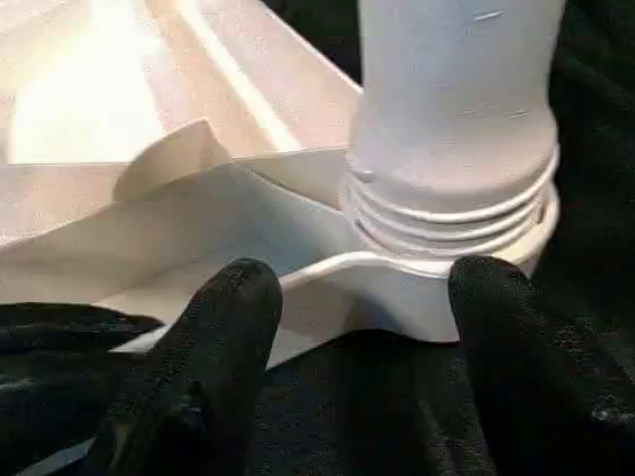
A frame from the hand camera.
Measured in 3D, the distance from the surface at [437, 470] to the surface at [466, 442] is 1cm.
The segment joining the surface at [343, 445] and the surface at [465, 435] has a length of 3cm.
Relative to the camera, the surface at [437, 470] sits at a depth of 11cm.
